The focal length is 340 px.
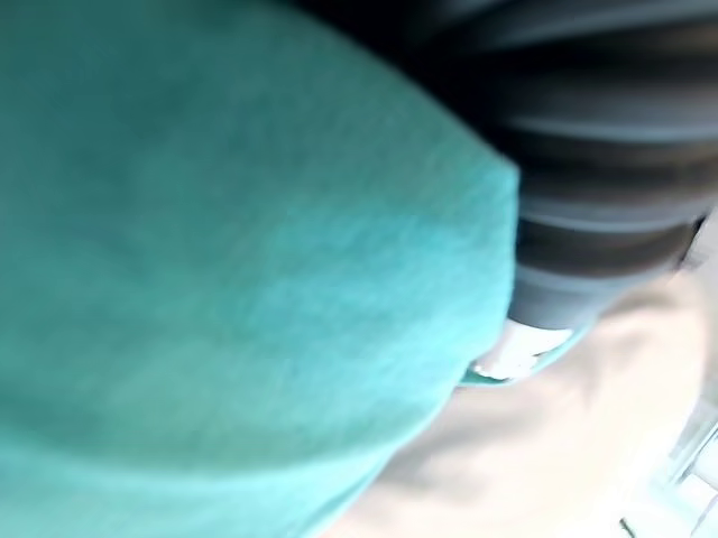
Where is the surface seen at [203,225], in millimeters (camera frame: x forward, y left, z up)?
(42, 20, 7)

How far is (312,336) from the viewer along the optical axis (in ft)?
0.164

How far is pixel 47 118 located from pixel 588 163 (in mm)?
78

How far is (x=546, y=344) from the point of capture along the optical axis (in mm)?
110

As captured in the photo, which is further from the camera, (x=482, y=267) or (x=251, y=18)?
(x=482, y=267)

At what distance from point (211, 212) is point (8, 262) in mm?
19

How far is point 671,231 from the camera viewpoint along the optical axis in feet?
0.223

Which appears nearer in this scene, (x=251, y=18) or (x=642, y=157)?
(x=251, y=18)

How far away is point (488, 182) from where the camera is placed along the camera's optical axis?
0.193 feet

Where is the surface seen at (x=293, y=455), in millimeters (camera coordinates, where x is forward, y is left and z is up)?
(50, 11, -26)

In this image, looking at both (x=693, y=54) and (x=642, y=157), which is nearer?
(x=693, y=54)

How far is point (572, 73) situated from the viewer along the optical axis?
1.95 inches

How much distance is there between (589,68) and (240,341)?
6.3cm

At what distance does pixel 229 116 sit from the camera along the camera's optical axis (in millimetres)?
36

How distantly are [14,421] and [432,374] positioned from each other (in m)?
0.055

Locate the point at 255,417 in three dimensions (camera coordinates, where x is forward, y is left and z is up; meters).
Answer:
(0.049, 0.016, -0.020)

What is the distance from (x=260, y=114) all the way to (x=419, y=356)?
0.138 ft

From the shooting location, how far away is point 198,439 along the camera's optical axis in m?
0.045

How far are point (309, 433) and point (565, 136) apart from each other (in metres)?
0.066

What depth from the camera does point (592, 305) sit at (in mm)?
85

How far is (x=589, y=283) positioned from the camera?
0.075 meters
